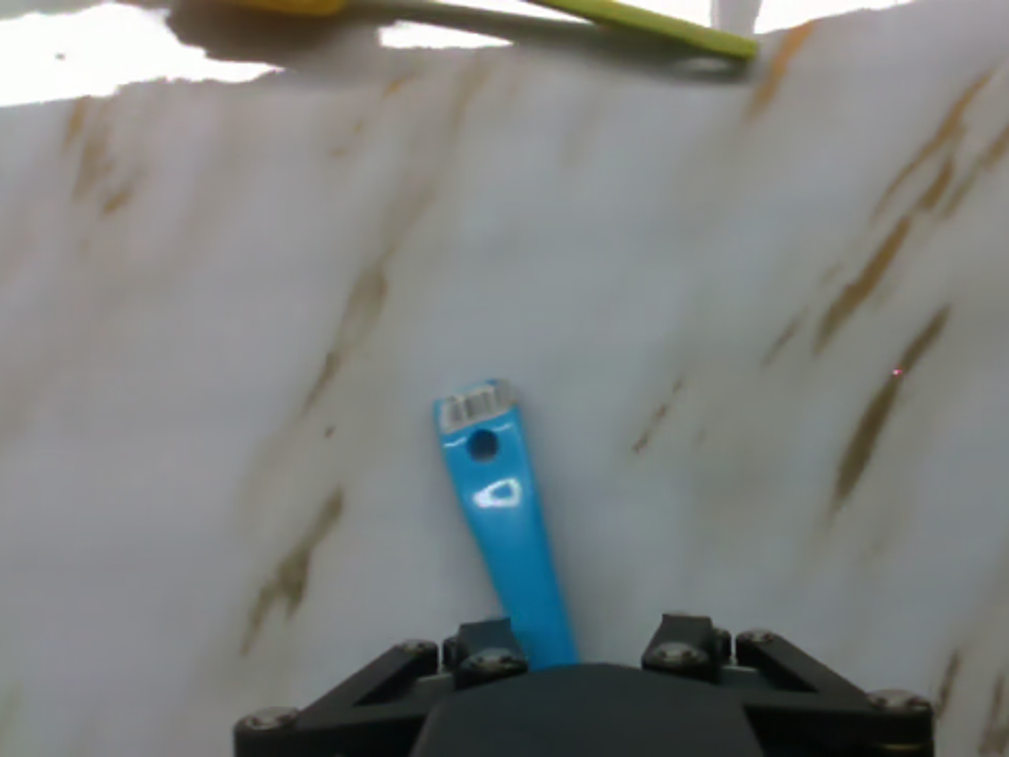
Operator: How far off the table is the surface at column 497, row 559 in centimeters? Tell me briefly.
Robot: Relative to the table, the height of the surface at column 497, row 559 is 1.6cm.
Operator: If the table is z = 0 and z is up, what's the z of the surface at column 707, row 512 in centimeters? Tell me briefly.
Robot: The surface at column 707, row 512 is 0.0cm above the table.
